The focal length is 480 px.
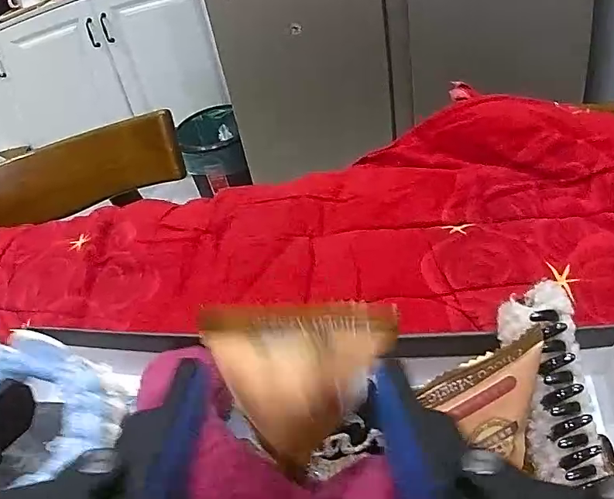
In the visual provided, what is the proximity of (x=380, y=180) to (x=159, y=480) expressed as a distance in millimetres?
276

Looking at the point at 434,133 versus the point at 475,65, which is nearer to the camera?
the point at 434,133

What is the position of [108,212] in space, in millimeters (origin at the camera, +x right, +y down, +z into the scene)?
(-157, -29, 353)

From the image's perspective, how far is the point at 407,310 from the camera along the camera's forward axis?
0.251 m

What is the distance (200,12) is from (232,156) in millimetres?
473

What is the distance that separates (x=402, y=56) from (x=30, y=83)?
4.314ft

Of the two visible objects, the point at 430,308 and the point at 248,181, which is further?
the point at 248,181

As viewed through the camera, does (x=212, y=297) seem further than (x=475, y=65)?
No

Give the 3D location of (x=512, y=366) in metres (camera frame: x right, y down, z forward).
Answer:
(0.067, 0.038, 0.142)

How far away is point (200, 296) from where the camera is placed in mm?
277

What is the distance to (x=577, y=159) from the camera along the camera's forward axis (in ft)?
0.932

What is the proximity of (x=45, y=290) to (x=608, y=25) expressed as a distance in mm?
1205

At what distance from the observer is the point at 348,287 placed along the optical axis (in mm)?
269

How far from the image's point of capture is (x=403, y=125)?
1144mm

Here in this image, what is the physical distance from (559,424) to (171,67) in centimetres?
155.4

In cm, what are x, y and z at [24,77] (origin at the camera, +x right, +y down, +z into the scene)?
(-102.6, -62.6, 143.4)

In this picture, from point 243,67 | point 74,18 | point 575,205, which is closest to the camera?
point 575,205

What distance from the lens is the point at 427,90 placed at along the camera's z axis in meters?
1.046

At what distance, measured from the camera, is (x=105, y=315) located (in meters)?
0.279

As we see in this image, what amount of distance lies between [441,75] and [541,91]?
0.854ft

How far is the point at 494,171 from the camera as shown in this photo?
305 mm

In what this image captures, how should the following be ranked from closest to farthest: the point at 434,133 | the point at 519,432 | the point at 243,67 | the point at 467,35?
the point at 519,432 < the point at 434,133 < the point at 467,35 < the point at 243,67

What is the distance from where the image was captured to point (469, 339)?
19.1cm
